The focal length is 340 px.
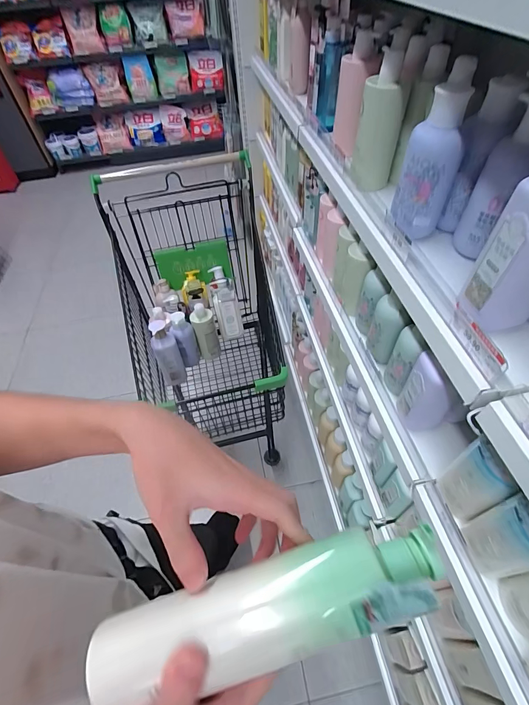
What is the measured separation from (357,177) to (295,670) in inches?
53.41

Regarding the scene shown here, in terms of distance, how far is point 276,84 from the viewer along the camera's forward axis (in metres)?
1.11

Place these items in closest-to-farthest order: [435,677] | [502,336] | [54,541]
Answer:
1. [54,541]
2. [502,336]
3. [435,677]

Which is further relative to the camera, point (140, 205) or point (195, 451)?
point (140, 205)

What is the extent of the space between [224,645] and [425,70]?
82.2 cm

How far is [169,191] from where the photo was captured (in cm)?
108.3

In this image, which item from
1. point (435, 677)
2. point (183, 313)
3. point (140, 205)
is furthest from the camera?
point (183, 313)

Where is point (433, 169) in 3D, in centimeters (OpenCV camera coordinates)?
(24.0, -26.0, 48.7)

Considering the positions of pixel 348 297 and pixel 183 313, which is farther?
pixel 183 313

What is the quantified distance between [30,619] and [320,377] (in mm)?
1108

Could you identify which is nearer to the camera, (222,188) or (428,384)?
(428,384)

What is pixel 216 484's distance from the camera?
9.92 inches

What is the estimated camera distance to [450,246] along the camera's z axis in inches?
23.55

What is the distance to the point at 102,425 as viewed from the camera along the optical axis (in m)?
0.28

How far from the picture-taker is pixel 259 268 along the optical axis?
4.469 ft

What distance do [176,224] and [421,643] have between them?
4.318ft

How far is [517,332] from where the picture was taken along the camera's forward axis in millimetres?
459

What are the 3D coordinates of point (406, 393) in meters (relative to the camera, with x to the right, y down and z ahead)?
(0.272, 0.079, 0.657)

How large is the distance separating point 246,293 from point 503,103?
0.98m

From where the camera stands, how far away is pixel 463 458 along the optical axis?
21.81 inches

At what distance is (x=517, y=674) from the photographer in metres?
0.46

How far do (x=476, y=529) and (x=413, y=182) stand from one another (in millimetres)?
548

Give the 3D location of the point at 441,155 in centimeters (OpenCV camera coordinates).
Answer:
(24.5, -27.2, 47.5)
